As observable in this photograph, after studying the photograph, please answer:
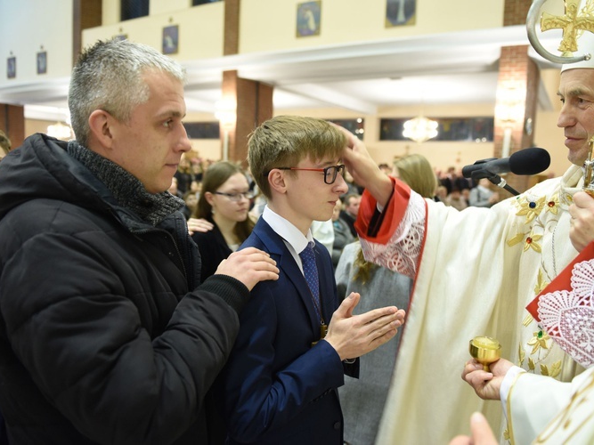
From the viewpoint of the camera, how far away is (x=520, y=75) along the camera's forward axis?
7391mm

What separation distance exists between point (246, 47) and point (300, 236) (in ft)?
30.3

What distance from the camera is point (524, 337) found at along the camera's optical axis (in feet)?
4.81

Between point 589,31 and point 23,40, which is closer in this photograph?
point 589,31

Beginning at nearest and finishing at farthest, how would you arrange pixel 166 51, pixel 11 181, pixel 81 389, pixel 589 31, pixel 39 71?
pixel 81 389, pixel 11 181, pixel 589 31, pixel 166 51, pixel 39 71

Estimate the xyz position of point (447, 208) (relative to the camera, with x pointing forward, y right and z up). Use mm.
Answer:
(1812, 584, 53)

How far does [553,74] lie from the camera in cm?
1241

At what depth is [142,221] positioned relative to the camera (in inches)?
45.4

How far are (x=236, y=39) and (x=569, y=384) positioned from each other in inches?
397

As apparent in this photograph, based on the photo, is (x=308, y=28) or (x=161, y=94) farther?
(x=308, y=28)

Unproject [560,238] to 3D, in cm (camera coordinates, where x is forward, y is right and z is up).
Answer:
(146, 83, -5)

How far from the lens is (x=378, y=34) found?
27.4 feet

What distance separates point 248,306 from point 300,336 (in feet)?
0.63

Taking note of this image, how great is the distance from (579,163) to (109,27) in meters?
13.1

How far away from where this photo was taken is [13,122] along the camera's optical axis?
16.1m

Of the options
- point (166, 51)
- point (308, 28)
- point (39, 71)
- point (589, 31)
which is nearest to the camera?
point (589, 31)

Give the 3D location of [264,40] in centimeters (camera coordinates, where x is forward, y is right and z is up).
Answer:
(964, -67, 371)

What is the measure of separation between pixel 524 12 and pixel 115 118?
773cm

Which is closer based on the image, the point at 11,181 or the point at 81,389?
the point at 81,389

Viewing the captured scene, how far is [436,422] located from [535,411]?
0.68 metres

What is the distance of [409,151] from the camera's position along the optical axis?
1679 cm

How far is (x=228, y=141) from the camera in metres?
10.7

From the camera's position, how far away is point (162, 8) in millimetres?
11515
